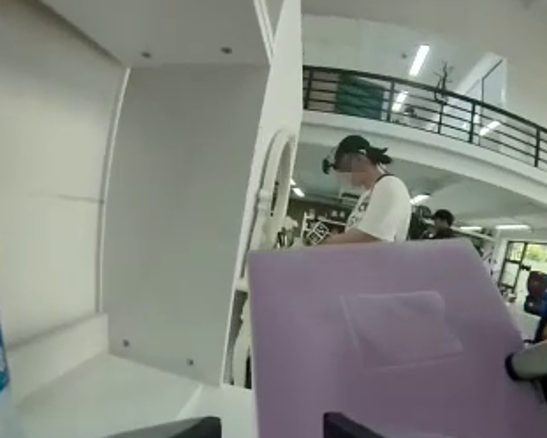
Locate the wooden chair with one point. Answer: Not in view.
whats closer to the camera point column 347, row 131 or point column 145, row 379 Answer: point column 145, row 379
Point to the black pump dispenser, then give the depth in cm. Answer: Not found.
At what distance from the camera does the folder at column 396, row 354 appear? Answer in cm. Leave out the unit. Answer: 13.7
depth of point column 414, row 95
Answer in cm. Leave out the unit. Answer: 390.7
